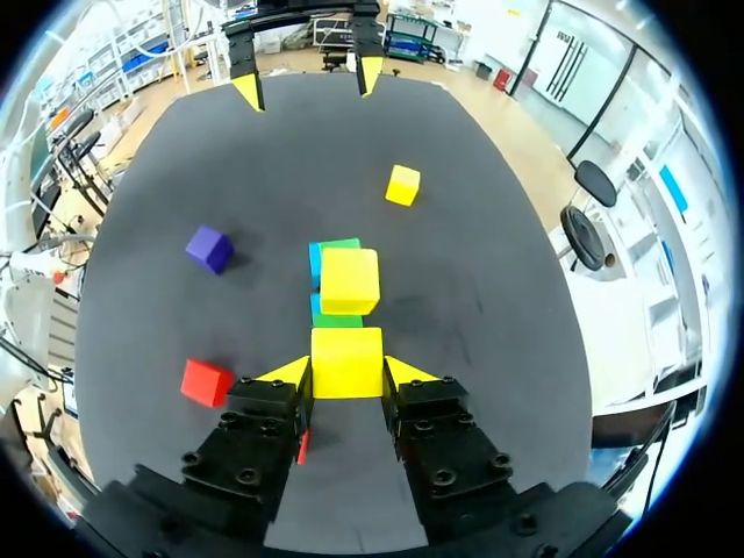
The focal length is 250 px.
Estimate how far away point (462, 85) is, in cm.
238.6
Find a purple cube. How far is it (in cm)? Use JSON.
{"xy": [210, 247], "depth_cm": 18.8}
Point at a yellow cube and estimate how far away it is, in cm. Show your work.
Location: (350, 273)
Edge pixels: (321, 281), (378, 281)
Span in pixels = 378 - 321 = 57 px
Physical span ≈ 2.9 cm
Distance = focal length · physical span / span in pixels = 250 · 2.9 / 57 = 12.7 cm
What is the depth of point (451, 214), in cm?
27.3
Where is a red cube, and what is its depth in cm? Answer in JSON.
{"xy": [207, 383], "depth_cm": 14.2}
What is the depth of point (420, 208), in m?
0.270
